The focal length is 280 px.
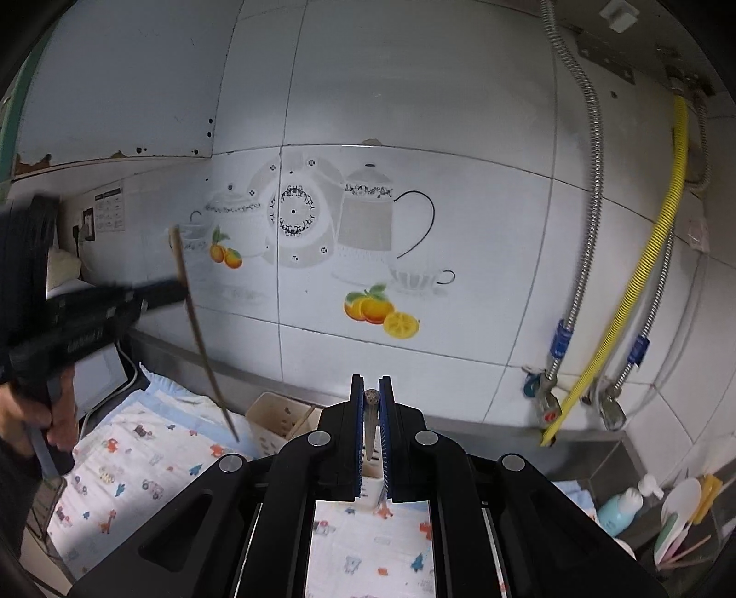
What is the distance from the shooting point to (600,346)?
11.11 inches

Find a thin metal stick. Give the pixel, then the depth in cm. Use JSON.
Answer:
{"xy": [370, 414], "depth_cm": 11.7}

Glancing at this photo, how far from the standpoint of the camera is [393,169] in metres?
0.291

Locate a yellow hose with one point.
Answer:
(644, 276)

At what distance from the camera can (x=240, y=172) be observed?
32.8cm

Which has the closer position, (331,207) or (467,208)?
(467,208)

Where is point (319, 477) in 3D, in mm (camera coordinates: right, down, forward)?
(-13, 46, 68)

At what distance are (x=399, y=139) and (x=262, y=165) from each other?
17.9 cm

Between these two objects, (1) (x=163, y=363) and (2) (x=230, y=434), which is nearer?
(2) (x=230, y=434)

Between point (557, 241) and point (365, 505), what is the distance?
43.8 centimetres

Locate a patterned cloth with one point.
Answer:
(138, 460)

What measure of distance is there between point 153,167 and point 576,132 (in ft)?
2.011

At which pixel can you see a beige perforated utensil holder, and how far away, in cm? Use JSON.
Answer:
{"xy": [276, 421], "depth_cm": 38.5}

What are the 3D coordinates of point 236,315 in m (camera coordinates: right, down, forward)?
(-0.208, 0.005, 0.421)

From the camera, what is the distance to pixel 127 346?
520 millimetres

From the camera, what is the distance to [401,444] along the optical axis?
7.9cm

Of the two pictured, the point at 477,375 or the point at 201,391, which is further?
the point at 201,391

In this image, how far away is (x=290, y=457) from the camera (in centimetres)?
7.0

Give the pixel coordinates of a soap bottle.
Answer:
(619, 506)

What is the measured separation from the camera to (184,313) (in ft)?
1.490

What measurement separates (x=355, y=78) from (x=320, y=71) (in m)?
0.049

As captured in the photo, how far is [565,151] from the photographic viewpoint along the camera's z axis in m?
0.230
